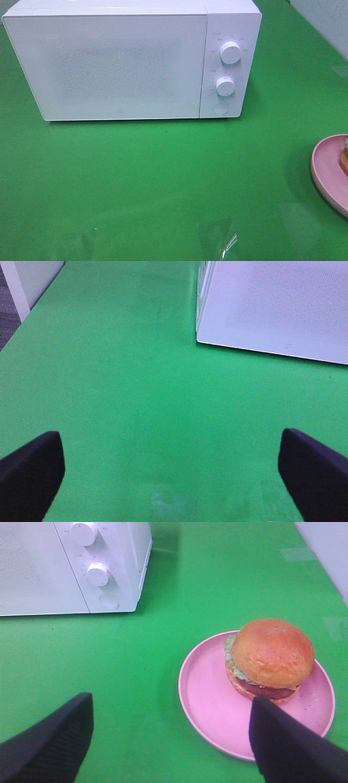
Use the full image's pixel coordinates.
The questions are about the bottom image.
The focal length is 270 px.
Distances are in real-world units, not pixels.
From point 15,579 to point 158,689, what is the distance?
0.313 m

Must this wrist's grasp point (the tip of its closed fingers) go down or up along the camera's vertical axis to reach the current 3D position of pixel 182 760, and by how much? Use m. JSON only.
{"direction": "down", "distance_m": 0.118}

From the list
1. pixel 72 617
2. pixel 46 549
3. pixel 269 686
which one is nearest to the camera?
pixel 269 686

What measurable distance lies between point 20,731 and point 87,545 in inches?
11.53

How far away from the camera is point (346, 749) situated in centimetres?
33.6

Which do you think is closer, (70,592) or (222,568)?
(70,592)

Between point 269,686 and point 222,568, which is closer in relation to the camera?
point 269,686

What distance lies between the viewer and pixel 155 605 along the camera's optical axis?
1.815 ft

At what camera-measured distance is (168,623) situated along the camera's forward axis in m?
0.514

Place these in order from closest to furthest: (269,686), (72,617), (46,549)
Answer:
(269,686) → (46,549) → (72,617)

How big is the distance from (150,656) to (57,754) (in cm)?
37.9

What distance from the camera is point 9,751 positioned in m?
0.071

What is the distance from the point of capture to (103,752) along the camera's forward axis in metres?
0.363

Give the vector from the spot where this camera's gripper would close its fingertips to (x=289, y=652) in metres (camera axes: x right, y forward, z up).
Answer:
(0.133, 0.197, 0.020)

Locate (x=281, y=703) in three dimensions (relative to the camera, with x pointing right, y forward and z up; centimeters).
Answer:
(14.7, 37.4, -8.3)

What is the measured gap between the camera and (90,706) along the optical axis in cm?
11.3

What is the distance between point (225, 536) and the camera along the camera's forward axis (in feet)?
2.353

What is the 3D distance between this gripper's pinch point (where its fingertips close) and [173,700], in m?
0.288

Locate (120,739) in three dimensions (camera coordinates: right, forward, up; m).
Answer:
(-0.073, 0.371, -0.131)

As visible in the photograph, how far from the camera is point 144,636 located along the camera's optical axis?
1.630 feet

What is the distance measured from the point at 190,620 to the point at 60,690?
25.6 centimetres

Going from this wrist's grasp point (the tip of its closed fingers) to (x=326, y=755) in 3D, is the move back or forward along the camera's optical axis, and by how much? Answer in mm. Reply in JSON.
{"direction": "back", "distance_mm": 44}

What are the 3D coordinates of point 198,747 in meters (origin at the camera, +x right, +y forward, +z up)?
(0.032, 0.354, -0.136)

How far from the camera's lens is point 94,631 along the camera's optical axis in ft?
1.700

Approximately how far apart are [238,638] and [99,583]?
0.251m

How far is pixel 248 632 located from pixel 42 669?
34.5 cm

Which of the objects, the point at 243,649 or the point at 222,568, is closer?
the point at 243,649
